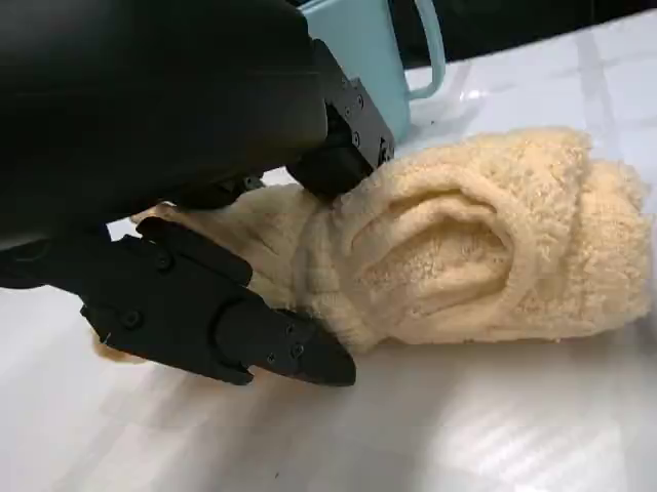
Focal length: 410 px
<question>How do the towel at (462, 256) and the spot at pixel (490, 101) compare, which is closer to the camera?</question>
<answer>the towel at (462, 256)</answer>
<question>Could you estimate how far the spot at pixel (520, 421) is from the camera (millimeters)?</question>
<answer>approx. 107 millimeters</answer>
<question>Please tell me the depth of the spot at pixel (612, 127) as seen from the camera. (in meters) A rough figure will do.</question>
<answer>approx. 0.20 meters</answer>
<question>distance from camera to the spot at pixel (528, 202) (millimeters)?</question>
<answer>approx. 96 millimeters</answer>
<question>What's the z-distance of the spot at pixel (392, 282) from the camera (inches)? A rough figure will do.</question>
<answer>approx. 5 inches</answer>
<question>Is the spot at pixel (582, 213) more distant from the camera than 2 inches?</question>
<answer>yes</answer>
